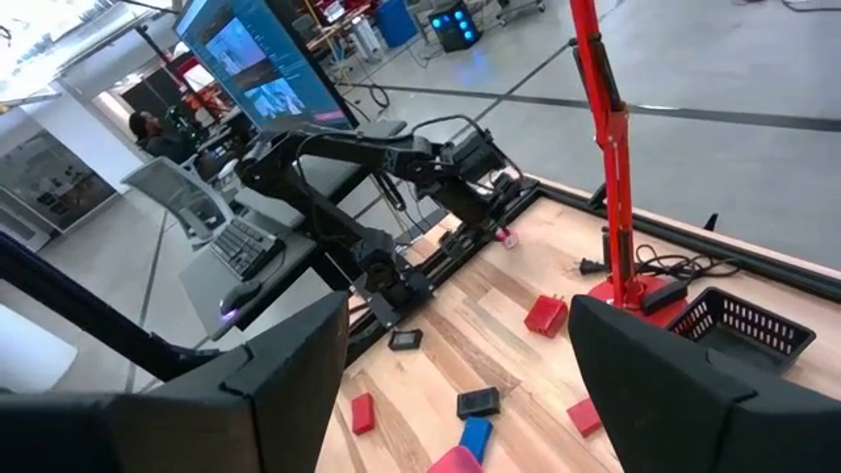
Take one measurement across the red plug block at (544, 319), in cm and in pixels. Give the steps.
Real size ≈ 6.3 cm
Edge pixels: (537, 333), (557, 298)
Size in pixels = sqrt((557 - 537)^2 + (333 - 298)^2) = 40 px
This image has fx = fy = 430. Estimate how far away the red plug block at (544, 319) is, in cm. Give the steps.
Depth = focal length * real size / size in pixels = 430 * 6.3 / 40 = 67.7 cm
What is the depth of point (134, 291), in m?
4.370
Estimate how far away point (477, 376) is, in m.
0.671
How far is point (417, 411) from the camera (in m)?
0.678
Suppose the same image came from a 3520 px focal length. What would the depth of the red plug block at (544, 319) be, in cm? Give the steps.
Depth = focal length * real size / size in pixels = 3520 * 6.3 / 40 = 554.4 cm
